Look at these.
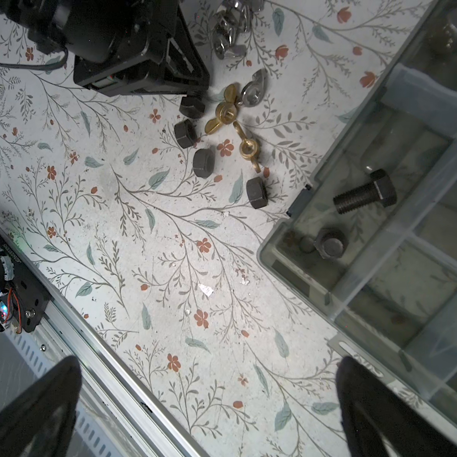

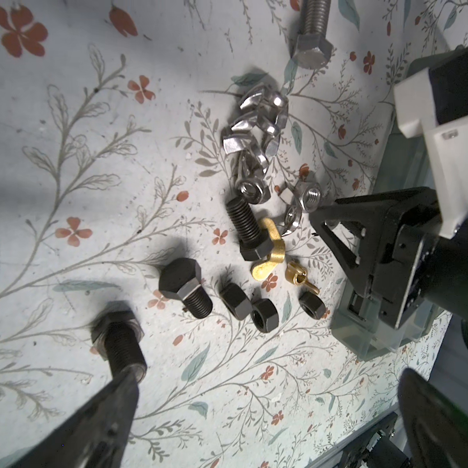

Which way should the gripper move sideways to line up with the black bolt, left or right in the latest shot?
Left.
